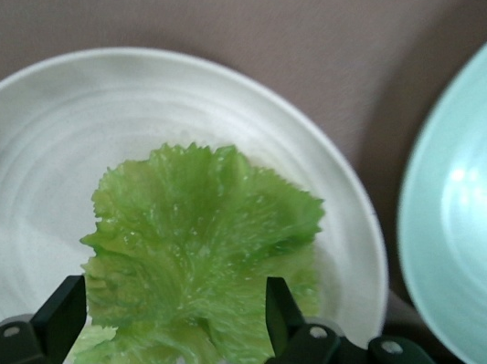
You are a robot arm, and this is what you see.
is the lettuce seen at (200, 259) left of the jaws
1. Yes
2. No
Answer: 2. No
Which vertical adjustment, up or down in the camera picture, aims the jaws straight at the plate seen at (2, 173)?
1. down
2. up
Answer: 2. up
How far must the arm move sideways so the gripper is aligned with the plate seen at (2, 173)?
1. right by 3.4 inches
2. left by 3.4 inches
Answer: 2. left by 3.4 inches
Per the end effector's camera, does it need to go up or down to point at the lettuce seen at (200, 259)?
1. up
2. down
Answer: 1. up
